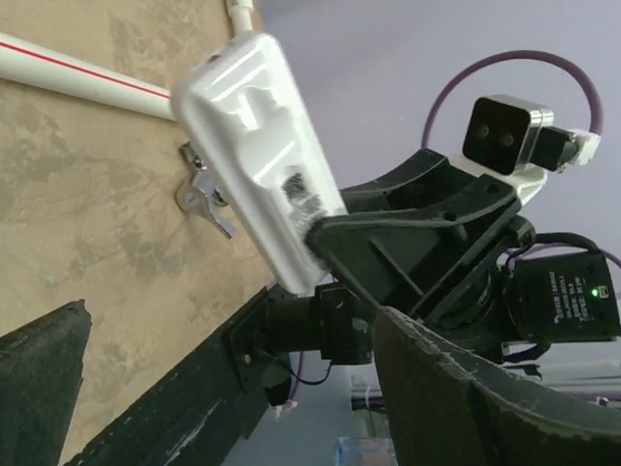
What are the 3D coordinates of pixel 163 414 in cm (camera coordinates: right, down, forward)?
(-11.8, 14.5, 37.1)

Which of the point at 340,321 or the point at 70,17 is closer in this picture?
the point at 70,17

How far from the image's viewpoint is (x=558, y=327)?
31.4 cm

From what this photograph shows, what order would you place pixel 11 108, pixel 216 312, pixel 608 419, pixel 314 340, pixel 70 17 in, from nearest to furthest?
pixel 608 419 → pixel 11 108 → pixel 70 17 → pixel 216 312 → pixel 314 340

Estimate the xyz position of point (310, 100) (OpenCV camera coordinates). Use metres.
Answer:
(-0.003, -0.219, 0.801)

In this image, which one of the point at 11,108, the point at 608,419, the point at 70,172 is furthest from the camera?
the point at 70,172

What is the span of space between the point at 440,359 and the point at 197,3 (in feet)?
1.784

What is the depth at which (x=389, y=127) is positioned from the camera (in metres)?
0.780

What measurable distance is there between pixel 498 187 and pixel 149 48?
33.0 centimetres

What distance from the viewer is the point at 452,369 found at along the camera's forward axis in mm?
99

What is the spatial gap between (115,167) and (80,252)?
79mm

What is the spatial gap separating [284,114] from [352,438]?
0.685m

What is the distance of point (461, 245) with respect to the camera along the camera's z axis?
27.4 cm

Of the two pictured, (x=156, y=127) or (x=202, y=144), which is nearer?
(x=202, y=144)

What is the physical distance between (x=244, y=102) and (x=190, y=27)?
38.5cm

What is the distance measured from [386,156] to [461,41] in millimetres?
196

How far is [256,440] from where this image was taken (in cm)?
51.1

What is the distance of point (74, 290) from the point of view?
301 millimetres

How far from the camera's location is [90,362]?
1.004 feet

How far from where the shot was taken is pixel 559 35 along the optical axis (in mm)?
696

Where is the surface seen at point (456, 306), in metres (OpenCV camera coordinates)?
(0.090, 0.046, 0.312)

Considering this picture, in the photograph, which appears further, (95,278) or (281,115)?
(95,278)

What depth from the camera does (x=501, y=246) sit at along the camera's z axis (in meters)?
0.286
